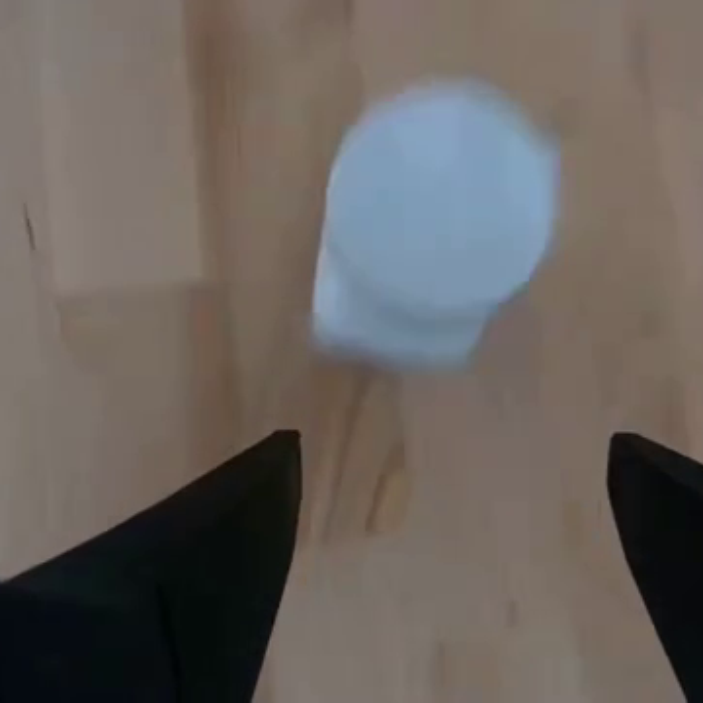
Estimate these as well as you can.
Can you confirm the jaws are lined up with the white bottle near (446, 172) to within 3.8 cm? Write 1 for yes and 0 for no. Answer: 0
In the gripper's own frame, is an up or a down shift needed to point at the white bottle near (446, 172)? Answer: up
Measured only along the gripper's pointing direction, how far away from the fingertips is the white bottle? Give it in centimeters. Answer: about 1.4 cm
